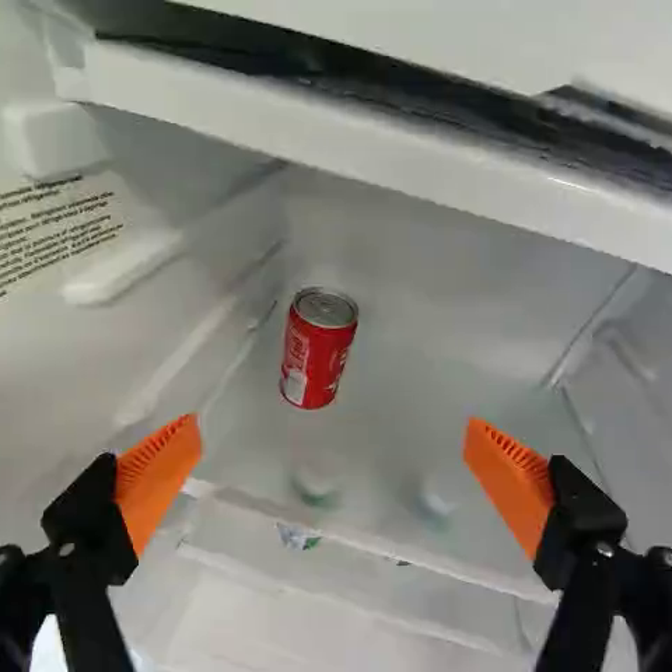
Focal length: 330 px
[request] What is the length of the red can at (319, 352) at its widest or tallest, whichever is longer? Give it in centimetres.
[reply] about 11.1 centimetres
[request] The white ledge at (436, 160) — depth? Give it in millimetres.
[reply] about 89 millimetres
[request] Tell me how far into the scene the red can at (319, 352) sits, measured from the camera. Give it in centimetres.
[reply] about 27.0 centimetres
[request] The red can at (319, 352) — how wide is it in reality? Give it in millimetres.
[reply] about 54 millimetres
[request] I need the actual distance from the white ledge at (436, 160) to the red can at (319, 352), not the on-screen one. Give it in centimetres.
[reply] about 19.3 centimetres
